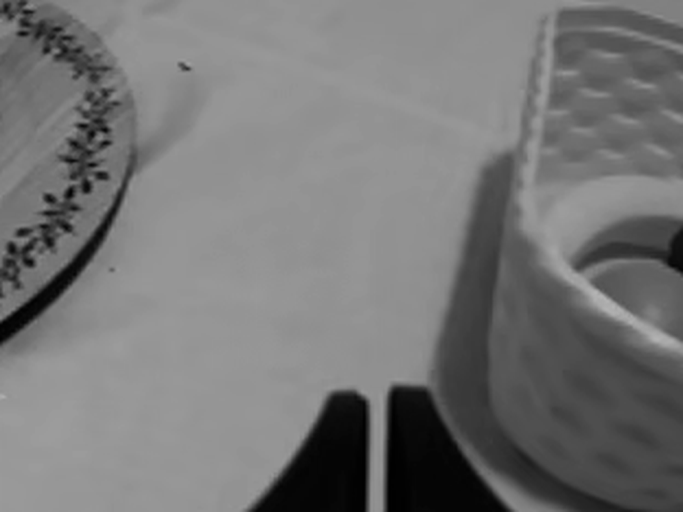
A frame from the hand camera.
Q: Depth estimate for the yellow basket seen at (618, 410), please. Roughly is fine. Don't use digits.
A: Twenty-six centimetres.
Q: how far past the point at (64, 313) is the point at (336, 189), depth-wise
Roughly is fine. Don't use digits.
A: Eight centimetres.
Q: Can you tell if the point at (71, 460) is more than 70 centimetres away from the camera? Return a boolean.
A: False
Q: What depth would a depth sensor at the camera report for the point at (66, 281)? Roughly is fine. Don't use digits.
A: Thirty-four centimetres.
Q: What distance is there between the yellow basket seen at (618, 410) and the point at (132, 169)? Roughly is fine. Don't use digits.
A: Twenty-four centimetres.
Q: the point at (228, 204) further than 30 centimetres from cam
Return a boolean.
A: True
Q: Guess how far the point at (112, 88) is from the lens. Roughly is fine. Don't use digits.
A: Forty-one centimetres.
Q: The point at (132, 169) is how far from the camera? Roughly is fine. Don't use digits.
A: Thirty-eight centimetres.
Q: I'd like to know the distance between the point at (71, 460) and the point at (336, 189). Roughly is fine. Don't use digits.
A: Nineteen centimetres.
